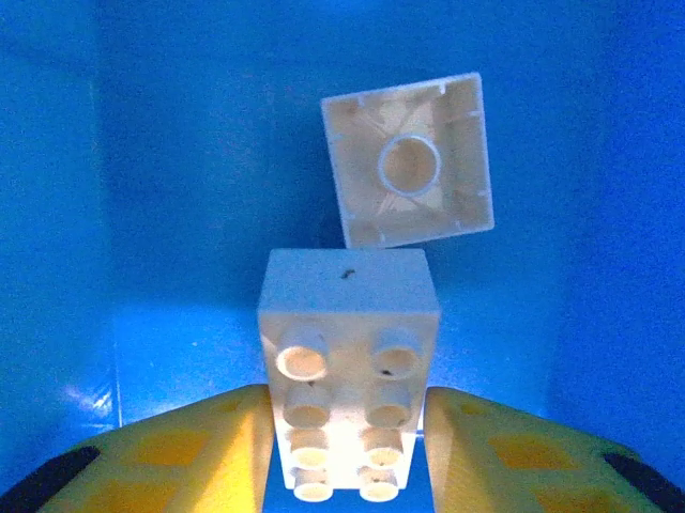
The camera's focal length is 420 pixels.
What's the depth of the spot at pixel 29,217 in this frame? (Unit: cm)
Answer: It's 7.9cm away.
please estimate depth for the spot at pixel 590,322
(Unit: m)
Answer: That's 0.111m.
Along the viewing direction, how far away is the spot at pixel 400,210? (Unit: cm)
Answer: It's 8.7cm away.
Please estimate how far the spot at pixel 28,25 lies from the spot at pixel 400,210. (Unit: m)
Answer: Roughly 0.079m.
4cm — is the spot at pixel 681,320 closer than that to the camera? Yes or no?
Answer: no
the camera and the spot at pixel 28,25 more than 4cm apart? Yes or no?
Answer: yes
